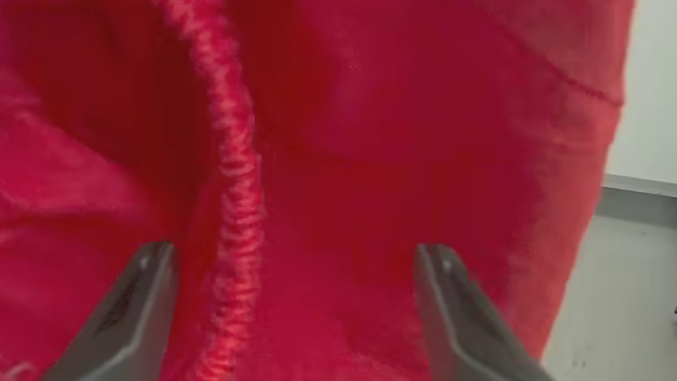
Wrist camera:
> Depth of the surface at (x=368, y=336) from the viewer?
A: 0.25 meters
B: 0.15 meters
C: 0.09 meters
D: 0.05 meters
B
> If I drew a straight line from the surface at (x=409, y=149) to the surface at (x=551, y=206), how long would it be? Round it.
0.03 meters
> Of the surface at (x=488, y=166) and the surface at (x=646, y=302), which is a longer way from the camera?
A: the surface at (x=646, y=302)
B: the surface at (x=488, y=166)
A
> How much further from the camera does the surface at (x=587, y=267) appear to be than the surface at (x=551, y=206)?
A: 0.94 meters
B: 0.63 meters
B
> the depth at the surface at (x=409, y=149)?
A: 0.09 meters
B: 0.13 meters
B
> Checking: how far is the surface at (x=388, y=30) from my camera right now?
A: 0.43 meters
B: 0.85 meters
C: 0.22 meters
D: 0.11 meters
D
